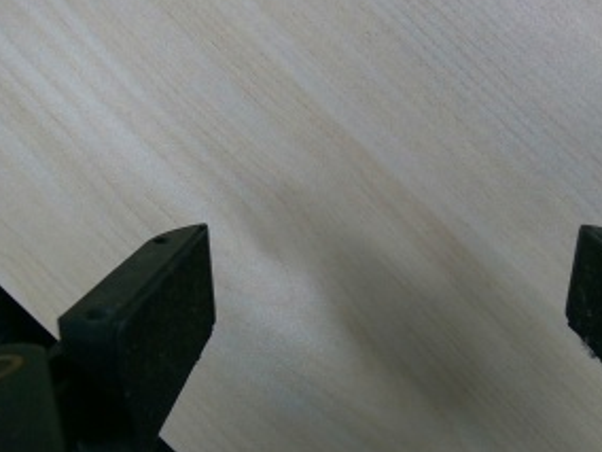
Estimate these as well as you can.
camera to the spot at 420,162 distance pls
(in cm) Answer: The depth is 12.5 cm.
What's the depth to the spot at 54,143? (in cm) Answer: Looks like 14.3 cm.
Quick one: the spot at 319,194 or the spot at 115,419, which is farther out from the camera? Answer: That's the spot at 319,194.
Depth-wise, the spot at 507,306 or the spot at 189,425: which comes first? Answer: The spot at 507,306, it seems.
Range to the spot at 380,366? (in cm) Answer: Looks like 13.4 cm.
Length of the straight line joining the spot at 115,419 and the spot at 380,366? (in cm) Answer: Around 8.4 cm, point to point.
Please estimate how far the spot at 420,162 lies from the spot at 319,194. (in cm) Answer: About 3.0 cm.
